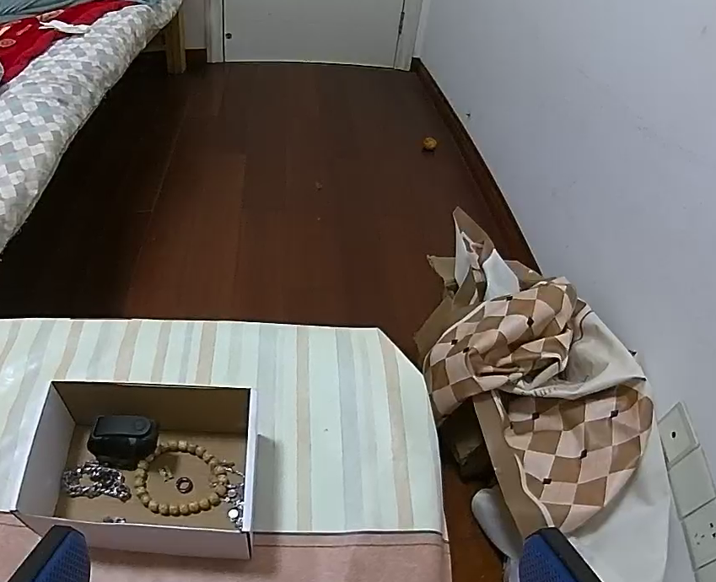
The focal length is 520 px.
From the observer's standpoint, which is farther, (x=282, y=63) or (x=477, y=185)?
(x=282, y=63)

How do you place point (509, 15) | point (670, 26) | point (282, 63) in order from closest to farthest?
point (670, 26) < point (509, 15) < point (282, 63)

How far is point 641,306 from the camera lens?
0.839 metres

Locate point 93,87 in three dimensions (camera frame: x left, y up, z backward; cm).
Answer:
(57.0, 48.5, -100.1)

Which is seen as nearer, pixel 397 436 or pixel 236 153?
pixel 397 436

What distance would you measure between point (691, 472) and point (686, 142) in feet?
1.707

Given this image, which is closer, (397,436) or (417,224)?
(397,436)

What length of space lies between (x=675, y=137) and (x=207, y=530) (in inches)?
34.56

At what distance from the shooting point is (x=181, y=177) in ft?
4.750

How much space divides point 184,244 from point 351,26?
1.434 metres

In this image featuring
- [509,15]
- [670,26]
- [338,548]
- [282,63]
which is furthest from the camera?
[282,63]

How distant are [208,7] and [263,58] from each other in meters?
0.355

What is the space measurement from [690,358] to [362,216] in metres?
0.928

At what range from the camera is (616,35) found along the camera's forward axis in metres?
0.857

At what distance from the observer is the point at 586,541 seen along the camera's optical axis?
26.20 inches

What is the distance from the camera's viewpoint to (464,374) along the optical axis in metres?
0.743

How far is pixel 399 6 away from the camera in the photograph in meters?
2.052

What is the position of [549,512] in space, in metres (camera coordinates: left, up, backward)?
(-0.277, -0.298, -0.649)

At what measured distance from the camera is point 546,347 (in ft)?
2.576

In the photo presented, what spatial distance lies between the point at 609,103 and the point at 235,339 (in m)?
0.869

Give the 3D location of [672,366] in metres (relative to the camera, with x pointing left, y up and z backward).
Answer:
(-0.522, -0.100, -0.740)

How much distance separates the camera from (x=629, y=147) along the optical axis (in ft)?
2.840

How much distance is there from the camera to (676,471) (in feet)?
2.247
